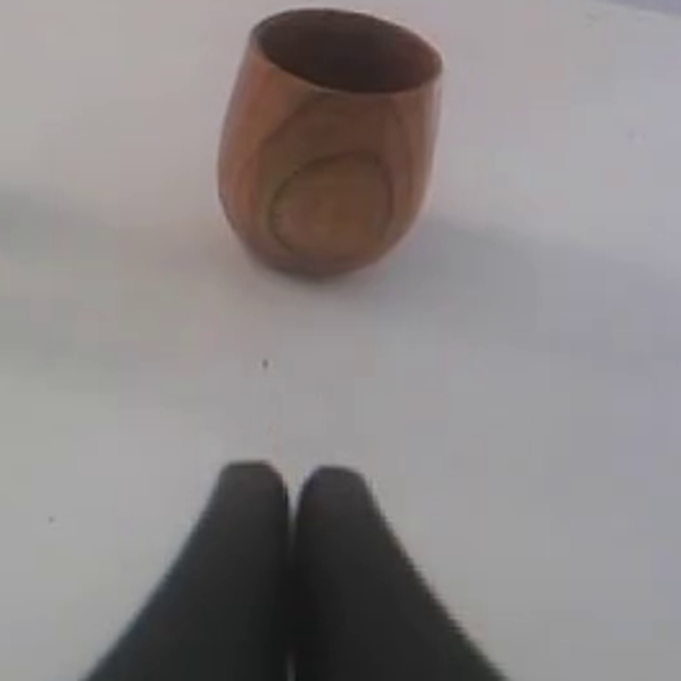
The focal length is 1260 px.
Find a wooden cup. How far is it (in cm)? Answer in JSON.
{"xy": [330, 119], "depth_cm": 42.5}
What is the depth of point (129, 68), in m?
0.617
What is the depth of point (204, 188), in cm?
52.9
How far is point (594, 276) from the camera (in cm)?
51.5
